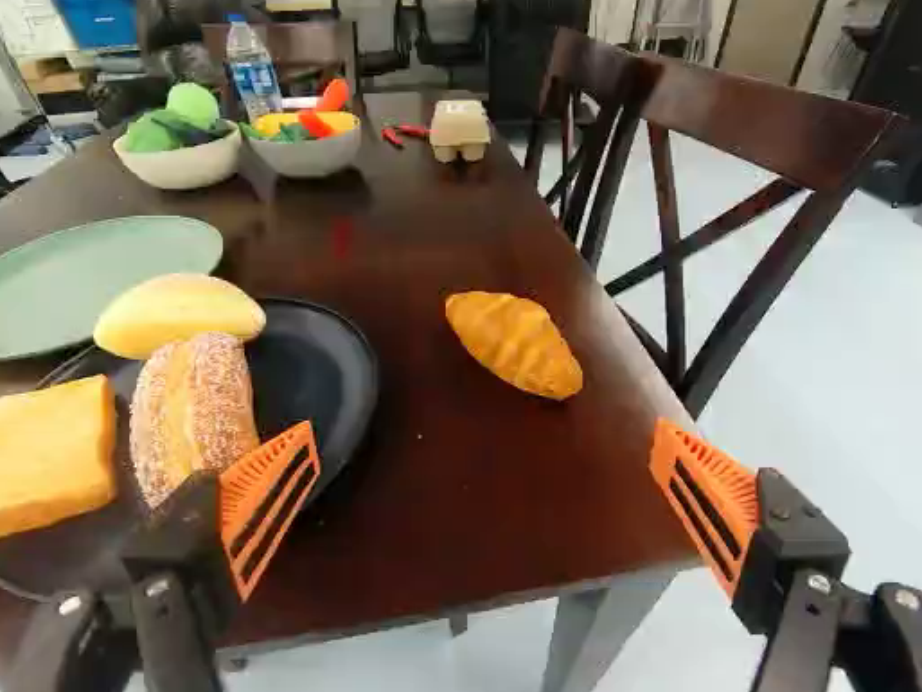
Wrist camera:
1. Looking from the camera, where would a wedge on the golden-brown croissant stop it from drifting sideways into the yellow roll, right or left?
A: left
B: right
A
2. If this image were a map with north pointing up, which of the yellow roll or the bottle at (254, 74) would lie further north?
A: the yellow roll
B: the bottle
B
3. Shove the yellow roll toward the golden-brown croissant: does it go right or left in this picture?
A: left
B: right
B
